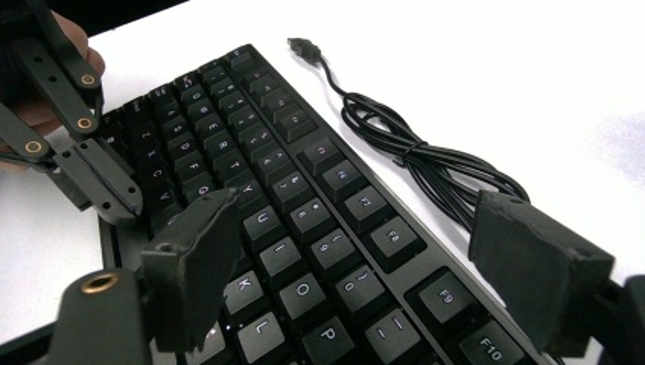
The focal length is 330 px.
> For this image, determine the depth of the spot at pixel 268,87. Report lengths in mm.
It's roughly 205 millimeters from the lens.
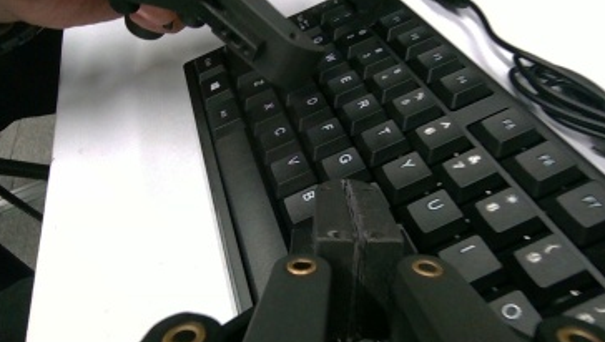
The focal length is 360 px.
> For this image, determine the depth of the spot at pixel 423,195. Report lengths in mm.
It's roughly 127 millimeters from the lens.
